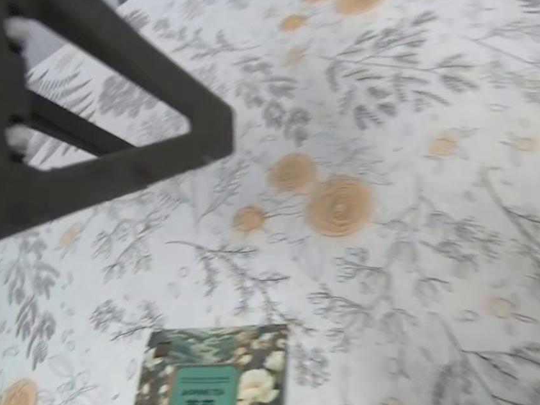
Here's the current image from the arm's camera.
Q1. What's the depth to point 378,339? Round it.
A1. I'd estimate 0.20m.

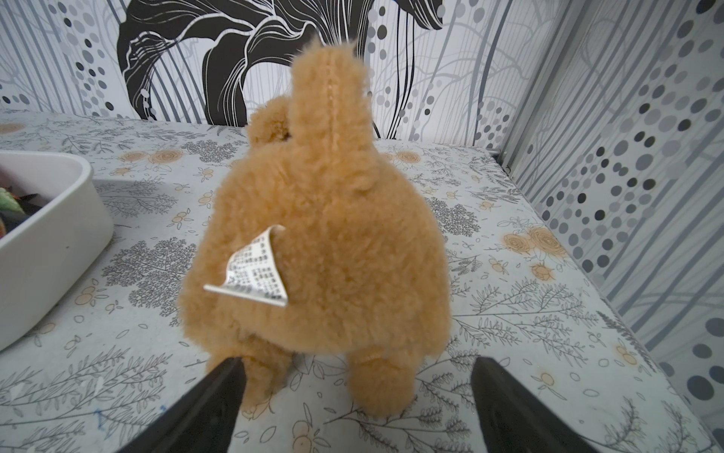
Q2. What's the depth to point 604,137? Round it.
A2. I'd estimate 0.32m.

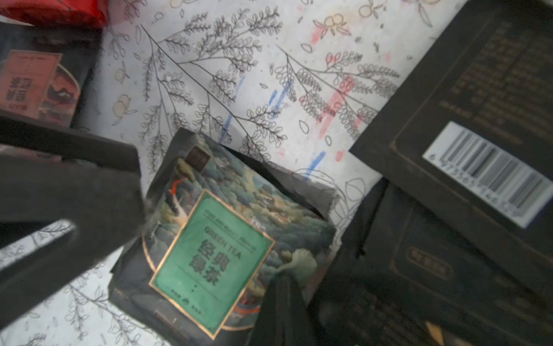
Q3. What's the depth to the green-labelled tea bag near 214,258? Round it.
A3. I'd estimate 0.10m.

